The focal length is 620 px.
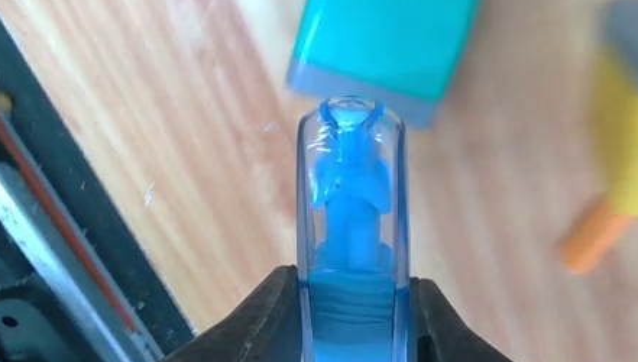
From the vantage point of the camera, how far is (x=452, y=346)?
0.093 metres

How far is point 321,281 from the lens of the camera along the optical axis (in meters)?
0.128

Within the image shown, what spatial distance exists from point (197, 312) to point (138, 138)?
3.02 inches

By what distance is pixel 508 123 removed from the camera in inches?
7.64

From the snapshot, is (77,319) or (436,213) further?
(77,319)

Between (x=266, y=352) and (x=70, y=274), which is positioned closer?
(x=266, y=352)

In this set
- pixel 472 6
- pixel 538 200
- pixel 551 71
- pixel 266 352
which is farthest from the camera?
pixel 538 200

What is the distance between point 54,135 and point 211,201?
5.9cm

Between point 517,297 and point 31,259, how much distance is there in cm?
18.5

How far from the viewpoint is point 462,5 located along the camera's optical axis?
15.7 cm

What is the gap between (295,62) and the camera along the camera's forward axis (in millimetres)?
169

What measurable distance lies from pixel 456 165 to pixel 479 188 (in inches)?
0.49

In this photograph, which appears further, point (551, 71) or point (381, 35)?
point (551, 71)

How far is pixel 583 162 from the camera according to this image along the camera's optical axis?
198 millimetres

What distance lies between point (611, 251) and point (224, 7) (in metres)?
0.155

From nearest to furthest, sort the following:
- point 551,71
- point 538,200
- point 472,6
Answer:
point 472,6 → point 551,71 → point 538,200

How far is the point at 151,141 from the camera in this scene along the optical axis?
210mm

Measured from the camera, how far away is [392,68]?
16.6cm

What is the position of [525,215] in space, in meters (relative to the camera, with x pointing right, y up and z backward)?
(0.073, -0.012, -0.210)

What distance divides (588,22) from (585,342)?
0.433 feet

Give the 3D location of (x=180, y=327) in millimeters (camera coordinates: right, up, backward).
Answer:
(-58, -63, -267)

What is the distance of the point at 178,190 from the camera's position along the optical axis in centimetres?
21.9

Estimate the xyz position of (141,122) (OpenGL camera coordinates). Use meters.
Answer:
(-0.056, 0.019, -0.207)
